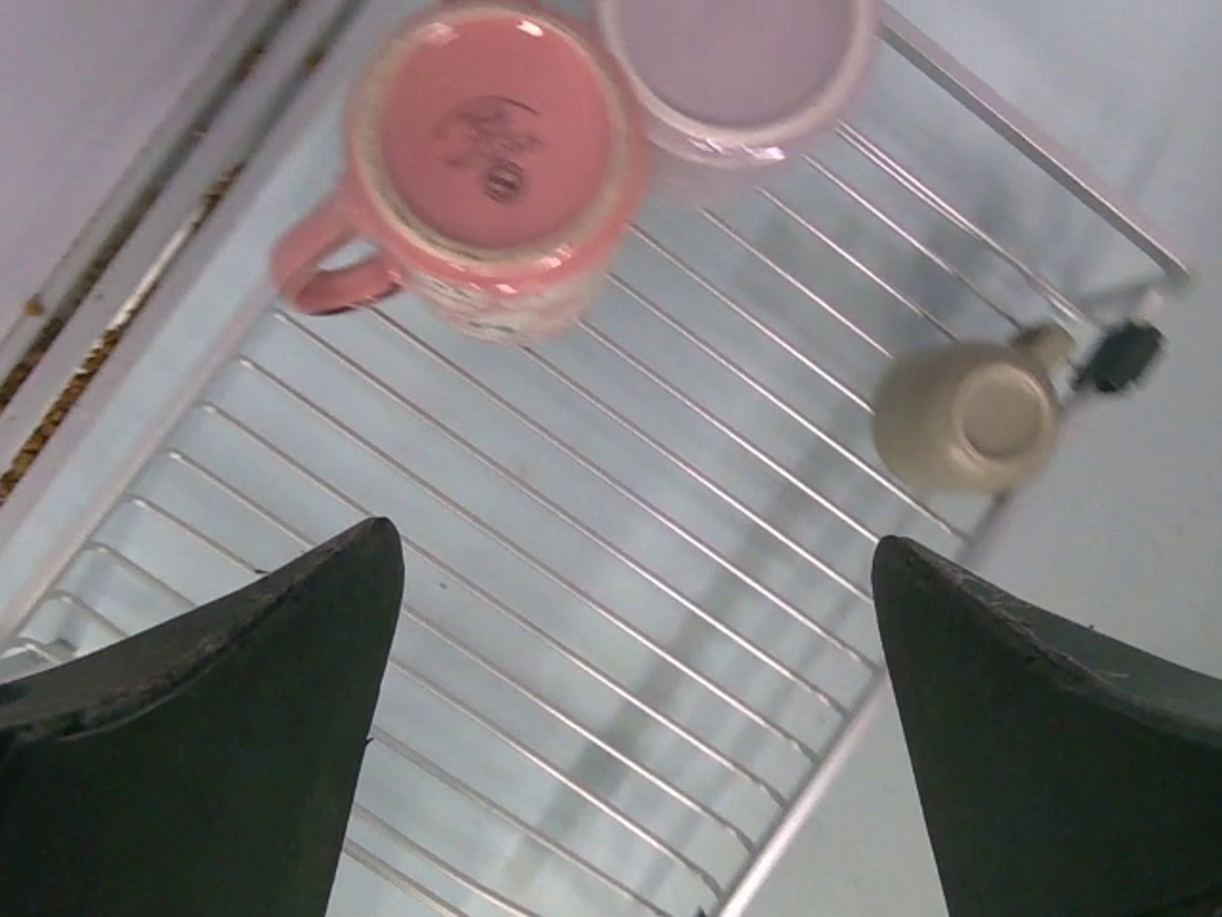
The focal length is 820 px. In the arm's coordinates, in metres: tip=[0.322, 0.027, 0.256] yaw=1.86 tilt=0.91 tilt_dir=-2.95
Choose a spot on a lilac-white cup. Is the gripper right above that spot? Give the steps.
Lilac-white cup: pixel (747, 67)
Spot straight below the gripper: (578, 508)
Gap right in the picture ~ 0.051 m
Gap up in the picture ~ 0.150 m
Picture right, in the arm's axes = (cos(yaw), sin(yaw)) = (cos(1.86), sin(1.86)) = (-0.285, 0.958)
Picture up, in the arm's axes = (-sin(yaw), cos(yaw)) = (-0.958, -0.285)
Move = gap right * picture right + gap up * picture up = 0.051 * (-0.285, 0.958) + 0.150 * (-0.958, -0.285) = (-0.158, 0.006) m
Target = tip + move = (0.322, 0.027) + (-0.158, 0.006) = (0.164, 0.033) m
Length of the move = sqrt((-0.158)**2 + 0.006**2) = 0.158 m
Lined up (within 0.02 m)? 0.158 >= 0.02, so no
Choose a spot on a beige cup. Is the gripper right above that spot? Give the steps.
Beige cup: pixel (967, 402)
Spot straight below the gripper: (578, 508)
Gap right in the picture ~ 0.145 m
Gap up in the picture ~ 0.042 m
Picture right, in the arm's axes = (cos(yaw), sin(yaw)) = (cos(1.86), sin(1.86)) = (-0.285, 0.958)
Picture up, in the arm's axes = (-sin(yaw), cos(yaw)) = (-0.958, -0.285)
Move = gap right * picture right + gap up * picture up = 0.145 * (-0.285, 0.958) + 0.042 * (-0.958, -0.285) = (-0.082, 0.127) m
Target = tip + move = (0.322, 0.027) + (-0.082, 0.127) = (0.240, 0.154) m
Length of the move = sqrt((-0.082)**2 + 0.127**2) = 0.151 m
Lined up (within 0.02 m)? 0.151 >= 0.02, so no
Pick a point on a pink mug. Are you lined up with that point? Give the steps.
Pink mug: pixel (493, 182)
Spot straight below the gripper: (578, 508)
Gap right in the picture ~ -0.029 m
Gap up in the picture ~ 0.097 m
Picture right, in the arm's axes = (cos(yaw), sin(yaw)) = (cos(1.86), sin(1.86)) = (-0.285, 0.958)
Picture up, in the arm's axes = (-sin(yaw), cos(yaw)) = (-0.958, -0.285)
Move = gap right * picture right + gap up * picture up = -0.029 * (-0.285, 0.958) + 0.097 * (-0.958, -0.285) = (-0.085, -0.055) m
Target = tip + move = (0.322, 0.027) + (-0.085, -0.055) = (0.237, -0.028) m
Length of the move = sqrt((-0.085)**2 + (-0.055)**2) = 0.101 m
Lined up (within 0.02 m)? 0.101 >= 0.02, so no
